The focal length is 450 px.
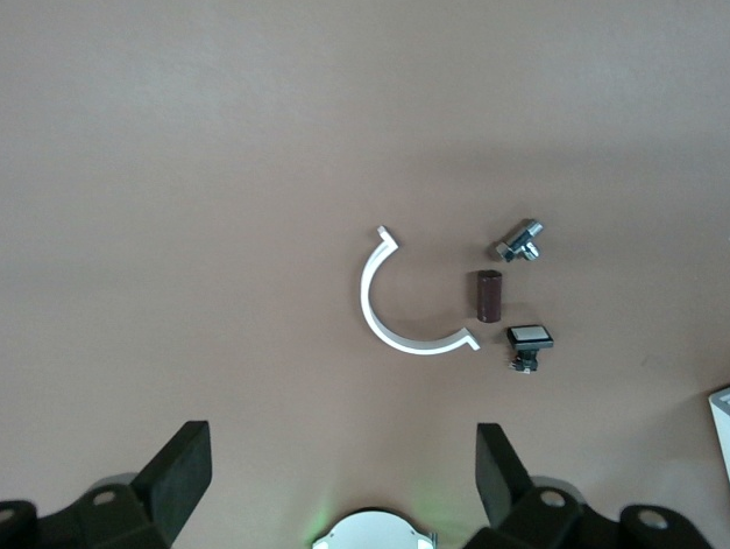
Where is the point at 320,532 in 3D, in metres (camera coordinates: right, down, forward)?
(-0.069, 0.405, 0.704)

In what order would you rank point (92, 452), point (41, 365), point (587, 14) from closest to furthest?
point (587, 14)
point (41, 365)
point (92, 452)

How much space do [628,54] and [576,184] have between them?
145 mm

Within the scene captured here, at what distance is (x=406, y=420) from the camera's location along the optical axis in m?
0.636

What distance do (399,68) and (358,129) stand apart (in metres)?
0.078

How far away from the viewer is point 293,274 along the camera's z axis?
1.843ft

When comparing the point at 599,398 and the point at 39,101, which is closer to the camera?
the point at 39,101

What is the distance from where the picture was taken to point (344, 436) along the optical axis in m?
0.643

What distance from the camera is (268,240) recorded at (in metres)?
0.547

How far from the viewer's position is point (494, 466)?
0.417ft

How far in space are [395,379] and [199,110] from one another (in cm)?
41.0

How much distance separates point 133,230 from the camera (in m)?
0.541

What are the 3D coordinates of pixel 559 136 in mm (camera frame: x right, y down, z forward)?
(222, -157, 511)

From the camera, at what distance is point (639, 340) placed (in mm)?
599

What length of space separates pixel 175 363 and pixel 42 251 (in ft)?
0.684

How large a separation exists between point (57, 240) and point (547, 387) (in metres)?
0.660

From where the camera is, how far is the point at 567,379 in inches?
24.29

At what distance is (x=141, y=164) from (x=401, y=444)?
0.500 meters

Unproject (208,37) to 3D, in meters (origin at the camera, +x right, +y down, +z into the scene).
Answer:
(-0.164, -0.248, 0.474)

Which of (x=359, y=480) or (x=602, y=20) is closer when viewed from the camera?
(x=602, y=20)

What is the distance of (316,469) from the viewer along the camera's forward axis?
0.662 metres

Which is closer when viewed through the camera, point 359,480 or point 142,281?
point 142,281

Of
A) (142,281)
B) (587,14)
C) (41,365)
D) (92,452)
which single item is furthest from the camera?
(92,452)
